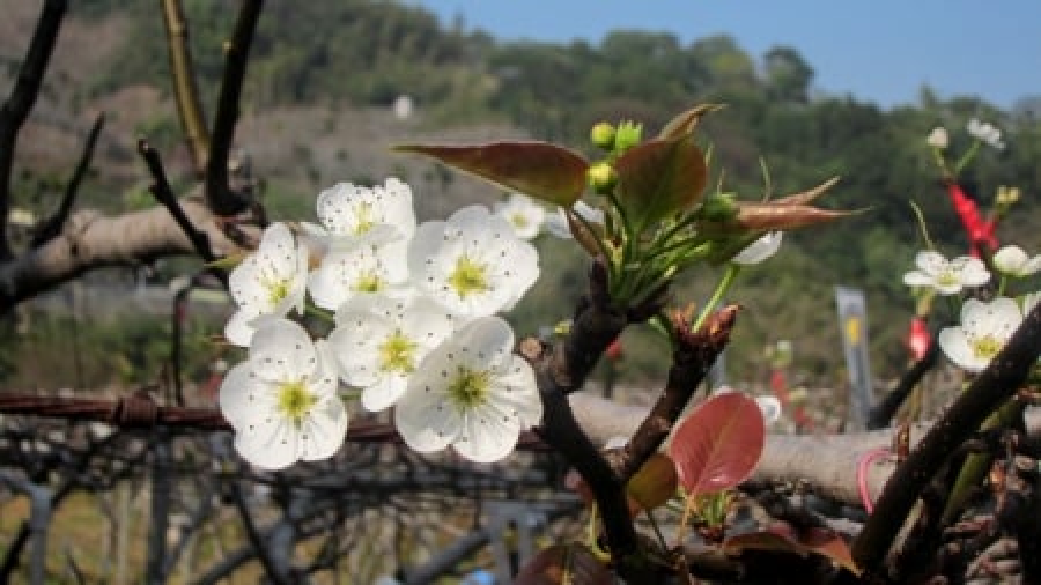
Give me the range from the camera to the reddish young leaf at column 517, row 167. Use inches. Roughly 20.0 inches from the viewpoint.
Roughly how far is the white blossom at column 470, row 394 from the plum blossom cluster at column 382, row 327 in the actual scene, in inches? It comes to 1.1 inches.
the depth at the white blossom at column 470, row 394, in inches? 20.7 inches from the camera.
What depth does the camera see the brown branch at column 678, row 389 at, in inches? Depth: 20.2 inches.
